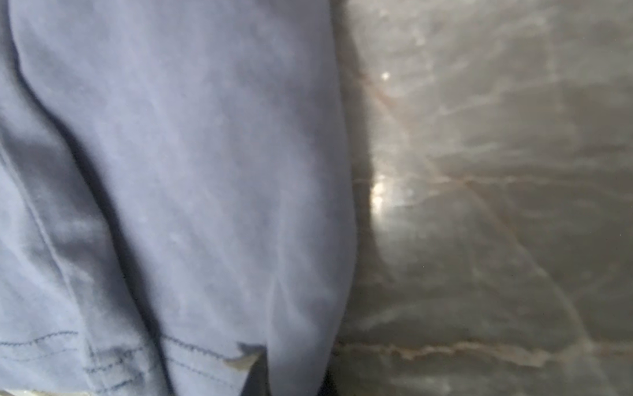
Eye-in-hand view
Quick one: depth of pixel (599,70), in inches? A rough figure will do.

2in

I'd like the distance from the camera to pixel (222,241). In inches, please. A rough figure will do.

3in

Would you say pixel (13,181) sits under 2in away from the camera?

No

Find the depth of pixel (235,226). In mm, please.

83mm

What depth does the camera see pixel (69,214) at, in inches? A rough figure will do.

4in

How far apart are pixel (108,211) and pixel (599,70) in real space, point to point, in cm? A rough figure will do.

10cm

